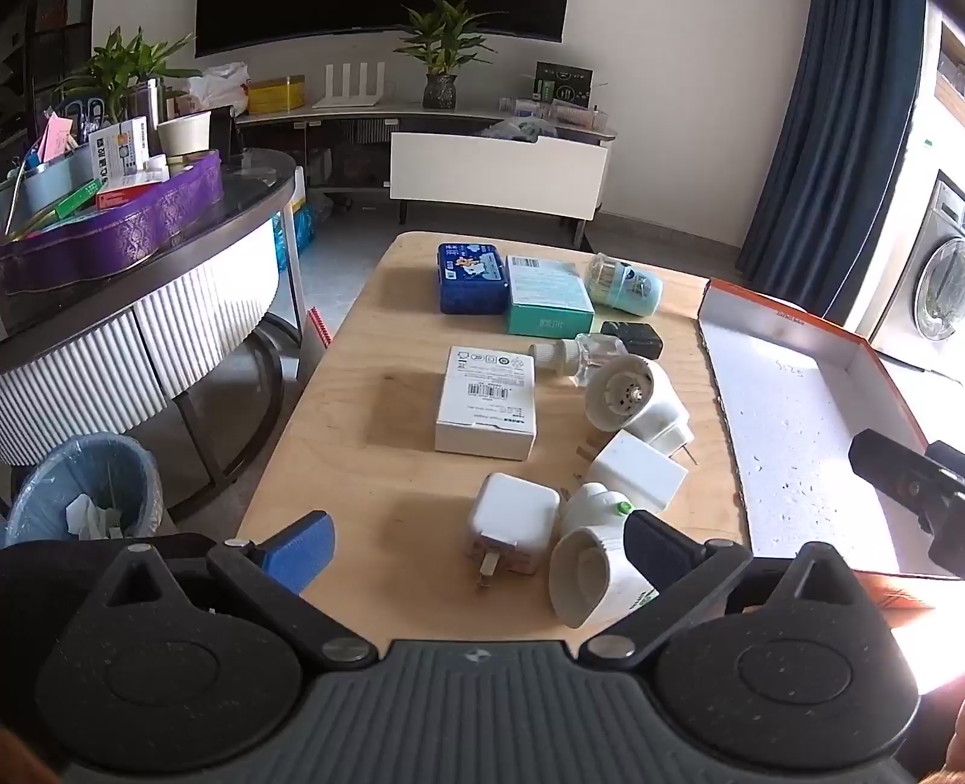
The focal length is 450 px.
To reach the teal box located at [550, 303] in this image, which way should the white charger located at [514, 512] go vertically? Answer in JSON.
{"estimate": "up"}

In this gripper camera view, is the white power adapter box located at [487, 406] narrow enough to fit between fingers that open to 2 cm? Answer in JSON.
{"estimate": false}

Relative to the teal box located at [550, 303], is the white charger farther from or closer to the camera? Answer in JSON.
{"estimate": "closer"}

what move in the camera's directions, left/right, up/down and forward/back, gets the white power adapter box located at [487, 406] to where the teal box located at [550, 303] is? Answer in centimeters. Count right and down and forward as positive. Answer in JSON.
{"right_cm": 5.3, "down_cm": -8.5, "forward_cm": 9.2}

